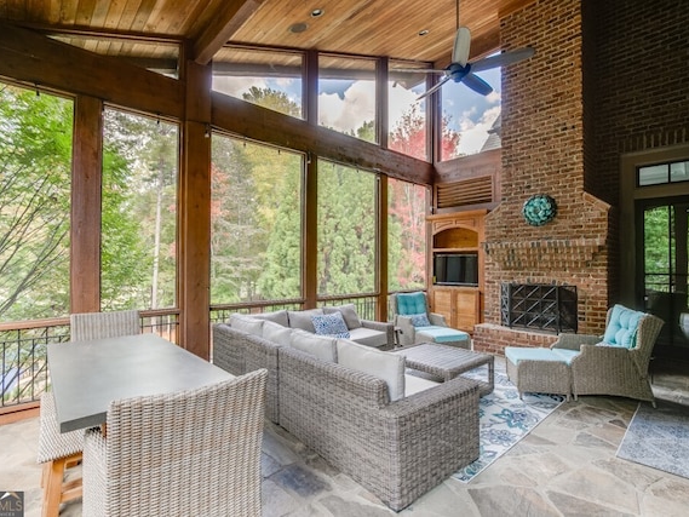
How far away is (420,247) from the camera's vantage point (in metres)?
7.69

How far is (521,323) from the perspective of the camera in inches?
220

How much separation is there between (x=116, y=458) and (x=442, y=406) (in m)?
1.78

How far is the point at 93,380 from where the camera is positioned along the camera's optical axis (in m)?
1.88

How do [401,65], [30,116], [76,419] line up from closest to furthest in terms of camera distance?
1. [76,419]
2. [30,116]
3. [401,65]

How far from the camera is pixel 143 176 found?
13.3 ft

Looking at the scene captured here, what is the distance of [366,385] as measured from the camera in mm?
2198

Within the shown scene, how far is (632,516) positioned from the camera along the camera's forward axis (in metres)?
2.06

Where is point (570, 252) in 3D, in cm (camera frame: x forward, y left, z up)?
(516, -310, 8)

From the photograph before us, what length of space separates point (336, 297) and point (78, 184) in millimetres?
3760

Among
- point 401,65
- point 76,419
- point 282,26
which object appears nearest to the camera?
point 76,419

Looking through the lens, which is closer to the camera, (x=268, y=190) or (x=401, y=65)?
(x=268, y=190)

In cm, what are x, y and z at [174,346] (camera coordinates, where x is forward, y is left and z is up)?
(262, 122, -64)

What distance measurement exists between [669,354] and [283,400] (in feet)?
17.9

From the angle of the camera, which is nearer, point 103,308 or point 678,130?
point 103,308

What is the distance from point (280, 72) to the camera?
5.49 metres

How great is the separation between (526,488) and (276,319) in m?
2.97

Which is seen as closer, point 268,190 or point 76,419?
point 76,419

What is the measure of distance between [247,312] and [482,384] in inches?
120

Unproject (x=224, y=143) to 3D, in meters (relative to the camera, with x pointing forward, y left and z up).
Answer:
(4.80, 1.58, 1.51)

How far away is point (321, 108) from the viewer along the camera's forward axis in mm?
5945

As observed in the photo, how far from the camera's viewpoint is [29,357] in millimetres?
3412

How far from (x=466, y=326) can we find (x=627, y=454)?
13.7 feet
